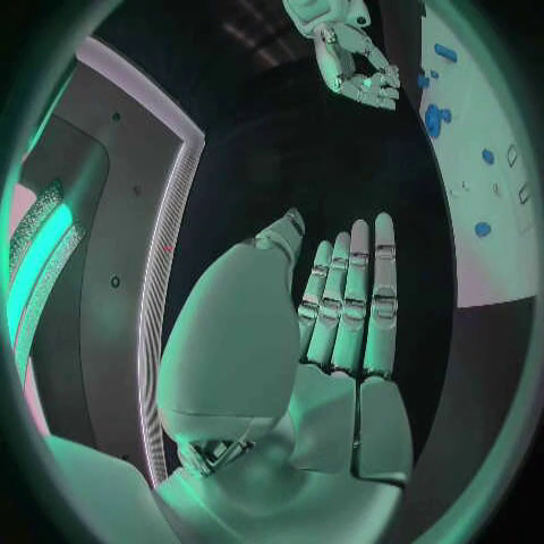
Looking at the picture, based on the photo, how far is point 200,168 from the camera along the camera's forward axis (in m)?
1.364

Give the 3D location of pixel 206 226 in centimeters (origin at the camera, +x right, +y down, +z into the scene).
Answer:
(-51.4, -27.7, 107.1)

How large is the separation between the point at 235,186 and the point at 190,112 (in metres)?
1.260

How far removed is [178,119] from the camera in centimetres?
117.4

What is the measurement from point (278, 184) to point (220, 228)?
1.479 ft

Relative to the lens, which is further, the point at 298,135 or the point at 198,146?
the point at 198,146

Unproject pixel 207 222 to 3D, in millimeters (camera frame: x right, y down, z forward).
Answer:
(-509, -299, 1077)

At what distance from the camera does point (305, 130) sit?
863 mm

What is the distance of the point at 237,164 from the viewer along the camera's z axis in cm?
107.5

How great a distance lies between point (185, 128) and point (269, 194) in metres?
1.421

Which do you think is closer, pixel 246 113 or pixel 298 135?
pixel 298 135

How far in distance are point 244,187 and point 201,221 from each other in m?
0.424

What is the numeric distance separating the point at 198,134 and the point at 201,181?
0.723 m

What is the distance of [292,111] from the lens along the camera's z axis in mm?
953

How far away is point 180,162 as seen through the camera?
4.301 ft

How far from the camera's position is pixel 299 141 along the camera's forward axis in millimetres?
865

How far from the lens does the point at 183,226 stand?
4.098 feet

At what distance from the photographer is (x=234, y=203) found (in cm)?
99.1

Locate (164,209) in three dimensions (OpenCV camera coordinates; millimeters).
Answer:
(-1050, -480, 1195)

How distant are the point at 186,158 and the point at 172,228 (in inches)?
27.18
